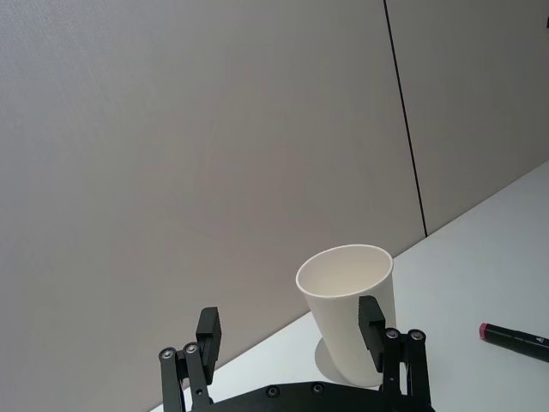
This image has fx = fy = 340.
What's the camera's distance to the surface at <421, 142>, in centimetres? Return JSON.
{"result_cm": 49.3}
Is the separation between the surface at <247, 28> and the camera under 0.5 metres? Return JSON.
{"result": true}
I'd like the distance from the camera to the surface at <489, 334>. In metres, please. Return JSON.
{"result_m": 0.307}
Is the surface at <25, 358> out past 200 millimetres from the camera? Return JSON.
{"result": true}
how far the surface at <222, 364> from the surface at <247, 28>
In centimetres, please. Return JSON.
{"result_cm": 37.4}
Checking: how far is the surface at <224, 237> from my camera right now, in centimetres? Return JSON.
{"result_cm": 37.4}
